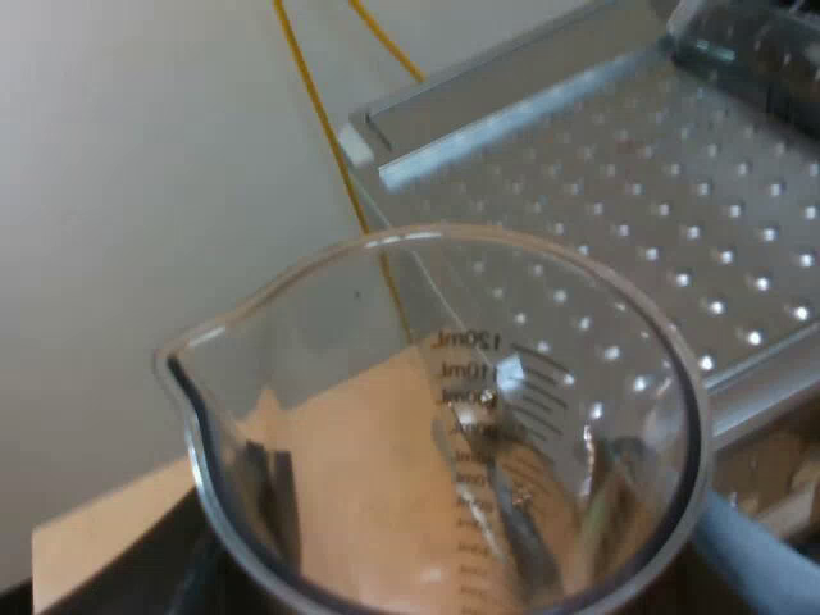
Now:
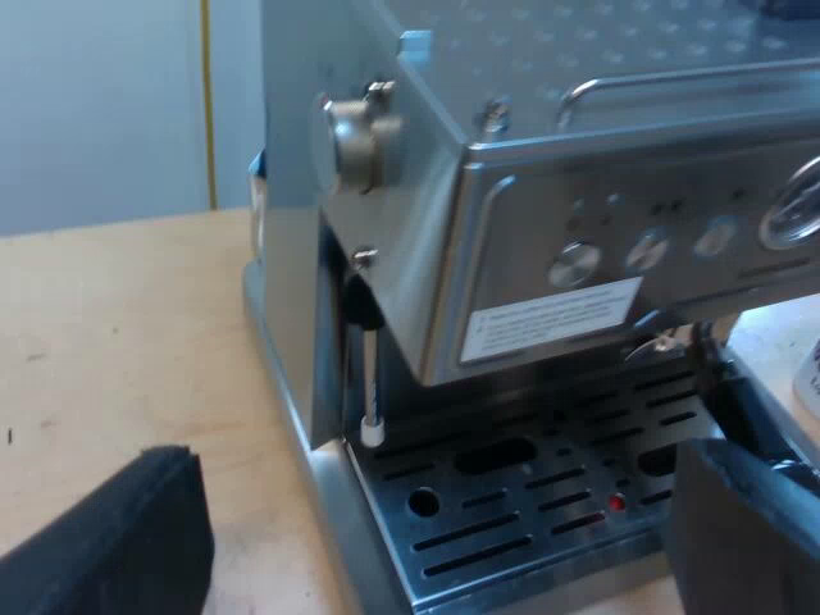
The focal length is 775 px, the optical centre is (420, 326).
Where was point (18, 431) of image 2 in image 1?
out of view
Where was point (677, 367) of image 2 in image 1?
out of view
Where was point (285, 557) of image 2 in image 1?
out of view
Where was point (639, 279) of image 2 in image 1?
out of view
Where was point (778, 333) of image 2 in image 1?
out of view
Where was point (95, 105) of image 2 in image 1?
[278, 254]
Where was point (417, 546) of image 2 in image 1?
out of view
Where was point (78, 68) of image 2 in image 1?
[255, 229]
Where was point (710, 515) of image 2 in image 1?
on the gripper
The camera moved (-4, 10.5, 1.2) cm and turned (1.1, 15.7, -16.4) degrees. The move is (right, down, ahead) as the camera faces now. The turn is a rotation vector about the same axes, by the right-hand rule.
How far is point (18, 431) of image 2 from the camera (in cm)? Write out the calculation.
Same point in image 1: out of view, so can't triangulate
Depth by eye ≈ 51.2 cm
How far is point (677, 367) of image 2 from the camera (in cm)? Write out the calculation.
Same point in image 1: out of view, so can't triangulate
Depth by eye ≈ 54.6 cm
